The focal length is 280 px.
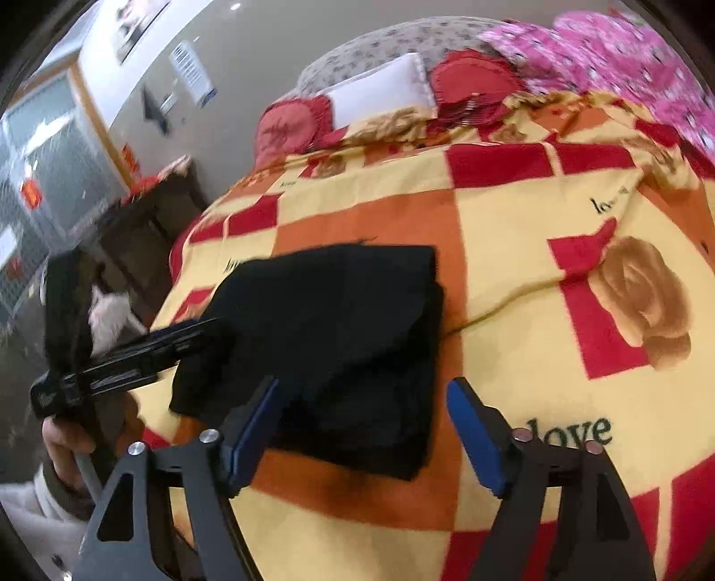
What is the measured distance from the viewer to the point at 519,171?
0.819ft

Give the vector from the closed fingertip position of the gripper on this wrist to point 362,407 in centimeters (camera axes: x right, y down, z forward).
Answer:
(-0.1, 1.6, 0.7)

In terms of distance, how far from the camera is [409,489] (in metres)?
0.126

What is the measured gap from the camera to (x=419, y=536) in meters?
0.104

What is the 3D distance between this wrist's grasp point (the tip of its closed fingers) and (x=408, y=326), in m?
0.038

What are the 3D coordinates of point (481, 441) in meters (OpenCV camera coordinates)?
(0.038, 0.043, 0.075)

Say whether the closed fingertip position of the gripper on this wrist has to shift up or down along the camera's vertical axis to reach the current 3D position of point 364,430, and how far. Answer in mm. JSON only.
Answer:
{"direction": "down", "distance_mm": 26}

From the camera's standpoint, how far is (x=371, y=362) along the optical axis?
0.468 ft

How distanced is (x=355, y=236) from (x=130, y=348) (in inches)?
9.72

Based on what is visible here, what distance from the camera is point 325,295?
177 millimetres

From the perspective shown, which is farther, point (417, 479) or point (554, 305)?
point (554, 305)

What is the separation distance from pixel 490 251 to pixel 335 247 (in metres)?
0.135

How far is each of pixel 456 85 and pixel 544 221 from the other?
0.669 m

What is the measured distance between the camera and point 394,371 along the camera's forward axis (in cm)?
14.4

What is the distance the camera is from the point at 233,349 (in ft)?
0.603

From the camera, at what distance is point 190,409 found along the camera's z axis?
0.173m

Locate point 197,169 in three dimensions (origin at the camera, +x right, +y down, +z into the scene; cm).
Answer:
(-117.5, -98.1, 152.6)

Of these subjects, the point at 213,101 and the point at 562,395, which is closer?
the point at 562,395

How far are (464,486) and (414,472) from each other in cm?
2.9

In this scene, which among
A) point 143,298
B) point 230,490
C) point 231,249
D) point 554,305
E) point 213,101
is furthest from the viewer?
point 143,298

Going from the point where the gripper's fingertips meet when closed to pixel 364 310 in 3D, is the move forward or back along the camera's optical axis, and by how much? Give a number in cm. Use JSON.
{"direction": "forward", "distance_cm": 3.1}

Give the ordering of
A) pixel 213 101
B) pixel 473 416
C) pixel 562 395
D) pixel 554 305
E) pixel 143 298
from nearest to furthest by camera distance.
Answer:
pixel 473 416, pixel 562 395, pixel 554 305, pixel 213 101, pixel 143 298

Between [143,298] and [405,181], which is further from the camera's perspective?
[143,298]

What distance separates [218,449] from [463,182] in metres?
0.321

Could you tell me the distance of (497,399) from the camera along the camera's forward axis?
140 mm

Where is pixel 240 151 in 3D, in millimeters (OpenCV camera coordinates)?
(-748, -955, 1376)

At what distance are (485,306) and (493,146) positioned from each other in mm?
215
